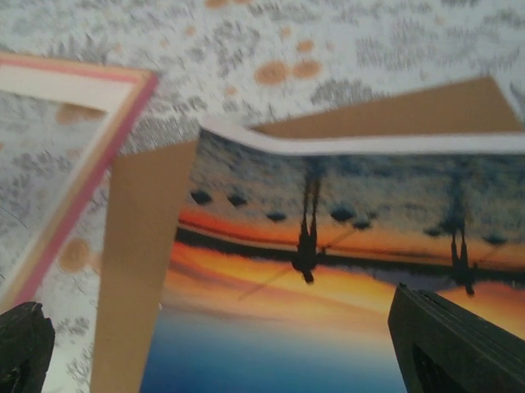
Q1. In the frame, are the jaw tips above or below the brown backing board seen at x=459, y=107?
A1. In the frame, the jaw tips are below the brown backing board seen at x=459, y=107.

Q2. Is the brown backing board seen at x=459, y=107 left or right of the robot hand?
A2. My answer: right.

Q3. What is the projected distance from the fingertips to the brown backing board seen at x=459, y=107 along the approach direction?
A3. The brown backing board seen at x=459, y=107: 279mm.

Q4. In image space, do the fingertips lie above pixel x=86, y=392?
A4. Yes.

